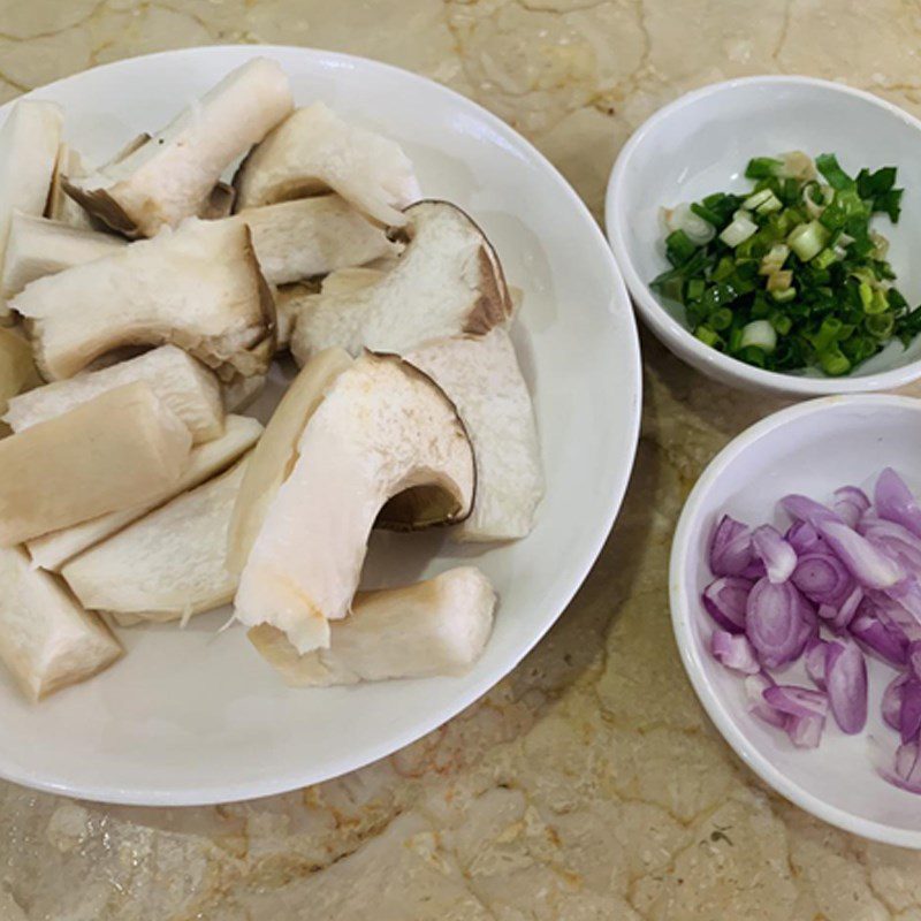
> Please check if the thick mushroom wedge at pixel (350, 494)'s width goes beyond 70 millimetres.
No
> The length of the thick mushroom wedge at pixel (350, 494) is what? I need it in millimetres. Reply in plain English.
End to end, the thick mushroom wedge at pixel (350, 494) spans about 78 millimetres.
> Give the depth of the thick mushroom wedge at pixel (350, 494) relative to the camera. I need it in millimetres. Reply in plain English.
The range from the camera to the thick mushroom wedge at pixel (350, 494) is 420 millimetres.
